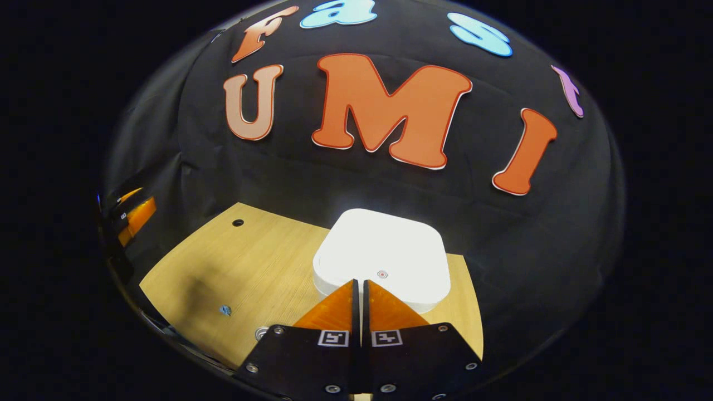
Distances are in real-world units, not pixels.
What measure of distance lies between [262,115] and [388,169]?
1.354ft

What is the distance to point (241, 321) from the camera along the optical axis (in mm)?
276

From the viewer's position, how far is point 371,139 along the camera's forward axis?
1.312 feet

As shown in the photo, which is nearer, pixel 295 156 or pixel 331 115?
pixel 331 115

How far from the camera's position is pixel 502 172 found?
35.3 centimetres

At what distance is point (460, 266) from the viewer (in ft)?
1.881

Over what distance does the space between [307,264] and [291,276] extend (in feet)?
0.238

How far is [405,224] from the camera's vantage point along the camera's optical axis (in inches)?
13.30

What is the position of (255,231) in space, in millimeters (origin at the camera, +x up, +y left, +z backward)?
(-115, 395, -608)

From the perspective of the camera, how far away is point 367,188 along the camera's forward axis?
51.0 cm

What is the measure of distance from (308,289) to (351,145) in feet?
1.473

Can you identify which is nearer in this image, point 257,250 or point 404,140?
point 404,140

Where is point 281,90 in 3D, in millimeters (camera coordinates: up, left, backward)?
(350, 205, -354)

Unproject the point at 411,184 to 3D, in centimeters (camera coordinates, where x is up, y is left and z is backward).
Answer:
(6.3, -14.7, -46.8)

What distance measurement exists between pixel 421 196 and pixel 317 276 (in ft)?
1.270

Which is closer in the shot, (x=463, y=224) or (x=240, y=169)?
(x=463, y=224)

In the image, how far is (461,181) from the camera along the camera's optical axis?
417 mm

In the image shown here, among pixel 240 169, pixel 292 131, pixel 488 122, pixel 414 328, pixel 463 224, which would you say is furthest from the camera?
pixel 240 169

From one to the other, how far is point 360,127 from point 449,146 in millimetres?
218

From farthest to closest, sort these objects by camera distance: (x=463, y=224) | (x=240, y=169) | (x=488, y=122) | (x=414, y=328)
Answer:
(x=240, y=169), (x=463, y=224), (x=488, y=122), (x=414, y=328)

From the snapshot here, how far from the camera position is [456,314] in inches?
14.79

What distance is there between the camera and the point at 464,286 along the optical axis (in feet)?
1.584

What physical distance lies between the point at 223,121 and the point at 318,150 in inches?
16.95
